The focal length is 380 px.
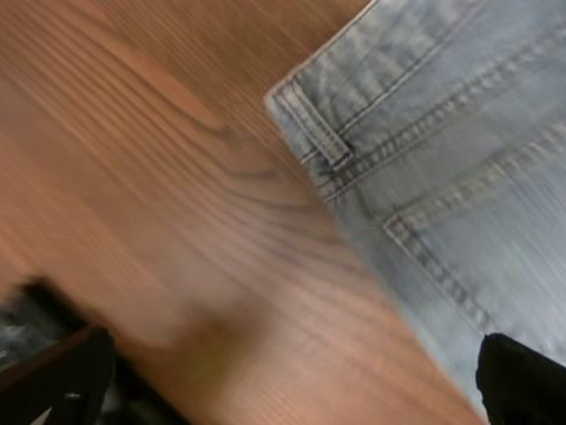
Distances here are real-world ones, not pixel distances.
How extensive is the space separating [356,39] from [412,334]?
6.75 inches

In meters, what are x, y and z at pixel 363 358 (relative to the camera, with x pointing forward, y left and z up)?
(0.243, -0.052, -0.094)

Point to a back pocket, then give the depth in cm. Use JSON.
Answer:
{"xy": [545, 224], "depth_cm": 19.0}

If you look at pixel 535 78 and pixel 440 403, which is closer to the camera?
pixel 535 78

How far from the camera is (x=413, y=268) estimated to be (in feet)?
0.715

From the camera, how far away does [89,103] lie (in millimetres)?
257

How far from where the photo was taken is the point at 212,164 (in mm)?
241

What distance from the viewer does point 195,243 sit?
26.0cm

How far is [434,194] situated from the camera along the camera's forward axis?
20.4cm

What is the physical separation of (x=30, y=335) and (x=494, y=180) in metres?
0.345

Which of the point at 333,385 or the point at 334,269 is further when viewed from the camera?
the point at 333,385

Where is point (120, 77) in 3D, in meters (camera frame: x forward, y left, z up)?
(0.245, 0.102, 0.085)

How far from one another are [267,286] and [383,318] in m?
0.076

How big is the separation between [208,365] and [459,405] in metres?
0.173

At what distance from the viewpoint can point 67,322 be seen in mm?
304

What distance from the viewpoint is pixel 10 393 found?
0.065 meters

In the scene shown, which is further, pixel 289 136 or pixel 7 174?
pixel 7 174

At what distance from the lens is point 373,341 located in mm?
238
